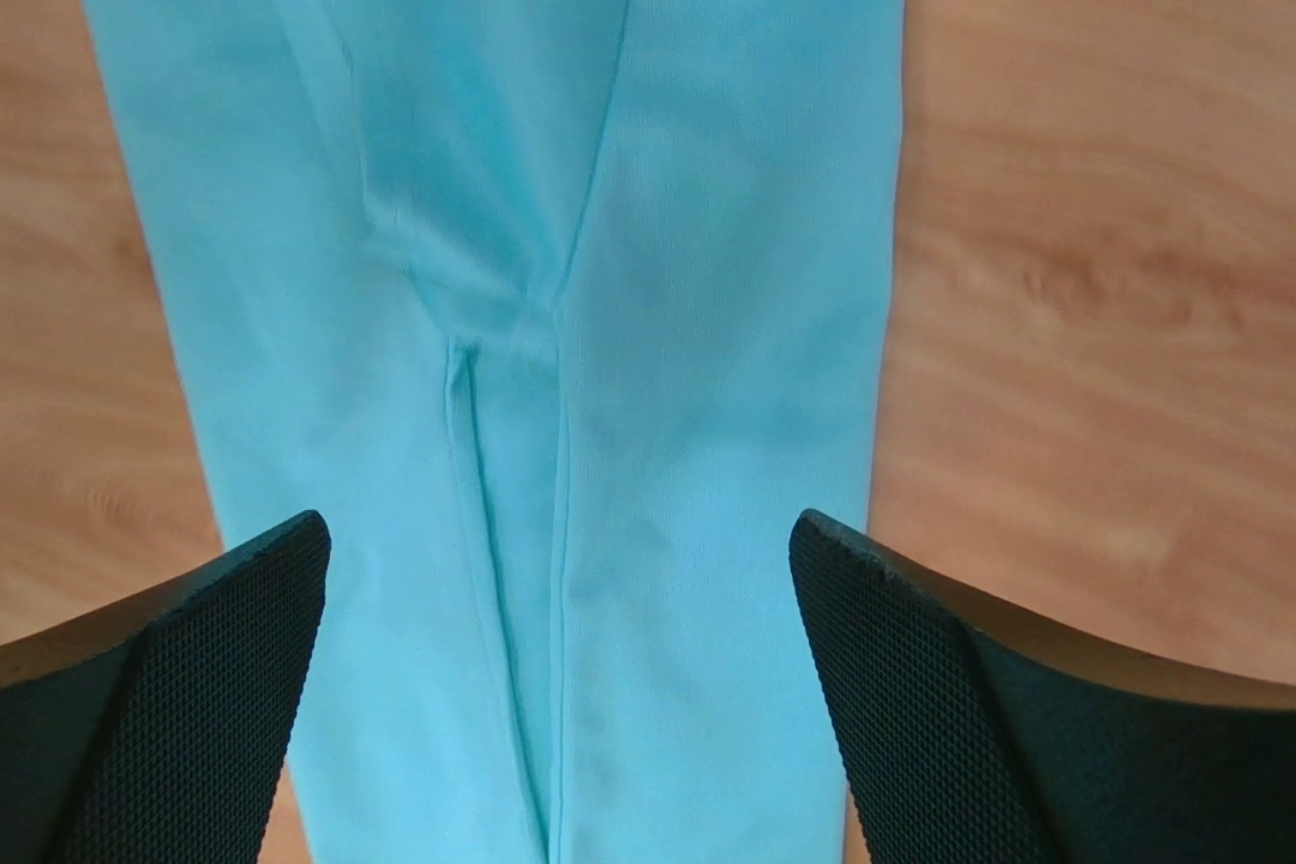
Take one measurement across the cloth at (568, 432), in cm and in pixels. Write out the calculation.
Physical size ≈ 23.8 cm
Endpoints: (196, 432), (873, 432)
Size in pixels = 873 − 196 = 677 px
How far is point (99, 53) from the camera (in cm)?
24.8
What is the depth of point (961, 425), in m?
0.238
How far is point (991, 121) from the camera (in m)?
0.211
